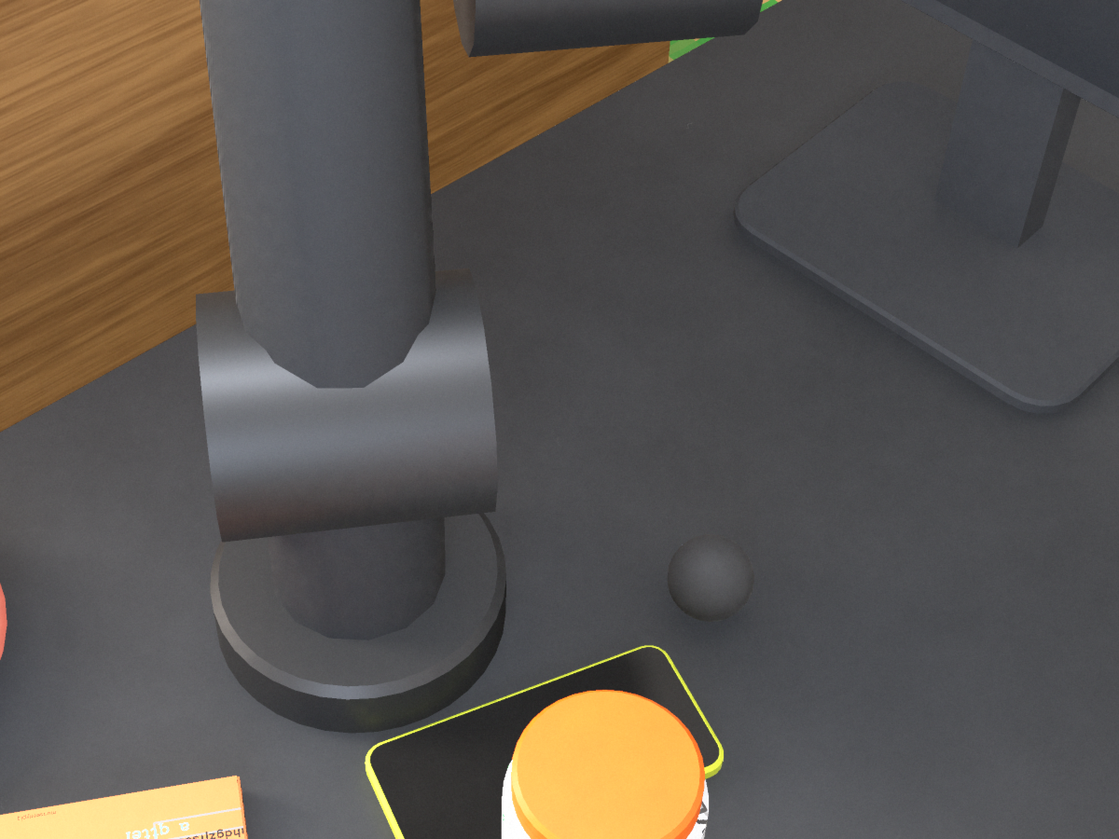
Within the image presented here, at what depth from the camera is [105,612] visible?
0.904m

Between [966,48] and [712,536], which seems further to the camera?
[966,48]

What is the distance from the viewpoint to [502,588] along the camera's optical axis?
0.881m

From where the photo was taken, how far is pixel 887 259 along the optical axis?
3.473 feet

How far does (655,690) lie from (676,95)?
420 millimetres

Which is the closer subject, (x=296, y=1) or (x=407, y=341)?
(x=296, y=1)

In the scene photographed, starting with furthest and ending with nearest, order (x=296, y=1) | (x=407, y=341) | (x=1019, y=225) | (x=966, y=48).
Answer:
(x=966, y=48)
(x=1019, y=225)
(x=407, y=341)
(x=296, y=1)

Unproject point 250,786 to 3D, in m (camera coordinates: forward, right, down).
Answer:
(0.848, -0.133, 0.158)

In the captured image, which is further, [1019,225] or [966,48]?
[966,48]

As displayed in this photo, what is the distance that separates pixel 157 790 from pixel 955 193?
537mm

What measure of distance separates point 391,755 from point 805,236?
0.387 m

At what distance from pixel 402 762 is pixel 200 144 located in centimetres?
60.5

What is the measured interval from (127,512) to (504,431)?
0.618 ft

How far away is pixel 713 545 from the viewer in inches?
35.08

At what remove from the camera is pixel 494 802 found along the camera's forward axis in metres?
0.837

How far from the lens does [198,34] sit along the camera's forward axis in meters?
1.262

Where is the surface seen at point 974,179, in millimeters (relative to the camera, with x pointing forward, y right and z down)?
(1061, 224, -129)

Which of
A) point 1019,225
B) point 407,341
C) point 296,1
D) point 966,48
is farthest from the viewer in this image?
point 966,48

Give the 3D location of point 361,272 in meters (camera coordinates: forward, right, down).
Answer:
(0.723, -0.073, -0.054)

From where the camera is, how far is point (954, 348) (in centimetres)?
101.7

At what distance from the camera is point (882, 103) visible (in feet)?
3.753

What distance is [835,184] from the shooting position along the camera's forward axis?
109.7 cm

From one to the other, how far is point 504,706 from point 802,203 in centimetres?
36.4
